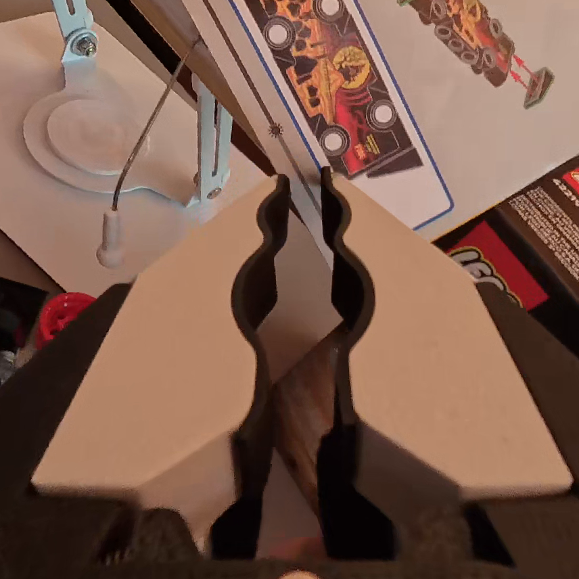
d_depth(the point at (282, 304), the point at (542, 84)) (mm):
200
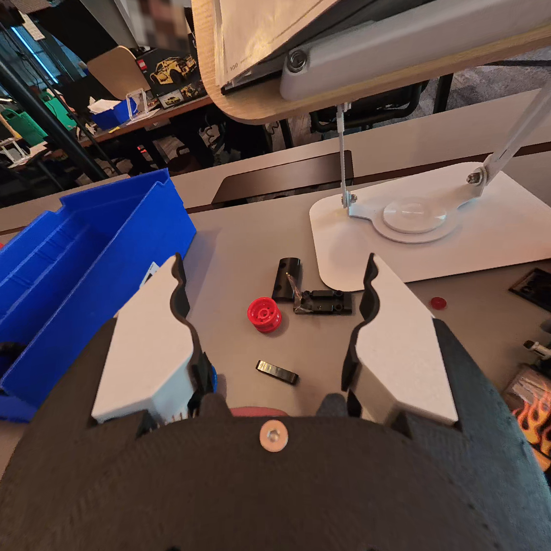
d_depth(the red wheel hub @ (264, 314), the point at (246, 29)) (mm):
103
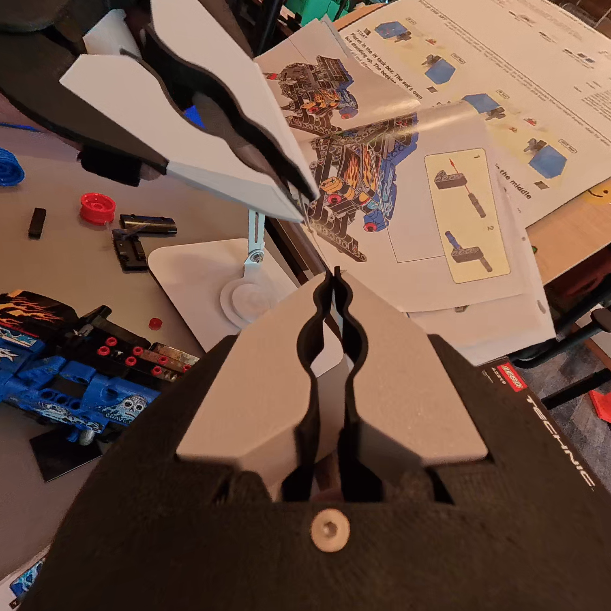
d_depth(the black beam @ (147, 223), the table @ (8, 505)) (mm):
187
